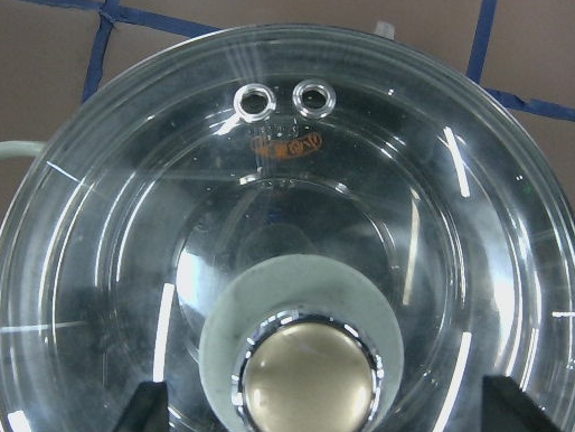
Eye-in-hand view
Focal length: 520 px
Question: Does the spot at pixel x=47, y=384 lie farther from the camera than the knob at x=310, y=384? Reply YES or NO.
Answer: YES

